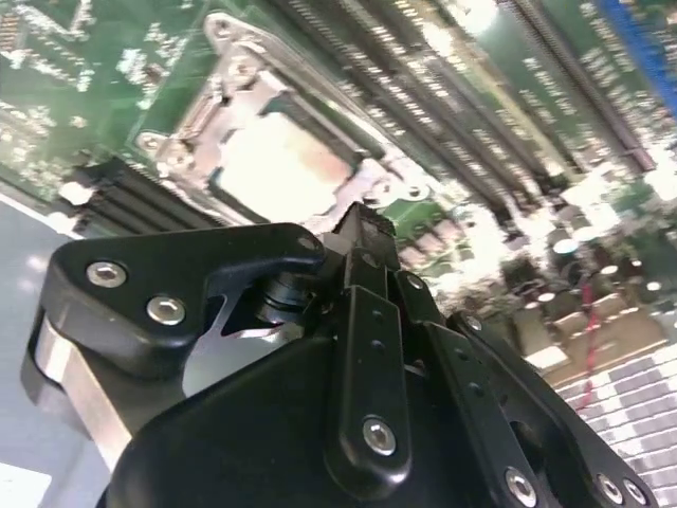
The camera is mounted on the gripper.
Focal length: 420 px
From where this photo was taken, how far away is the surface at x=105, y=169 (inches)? Around 6.7 inches.
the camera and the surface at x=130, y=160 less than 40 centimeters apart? Yes.
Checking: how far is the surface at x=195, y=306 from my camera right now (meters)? Around 0.077 meters.
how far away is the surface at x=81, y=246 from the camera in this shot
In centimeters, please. Around 7.5 centimeters.
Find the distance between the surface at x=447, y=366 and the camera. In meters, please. Around 0.089 meters.
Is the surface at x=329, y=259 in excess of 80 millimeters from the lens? Yes.
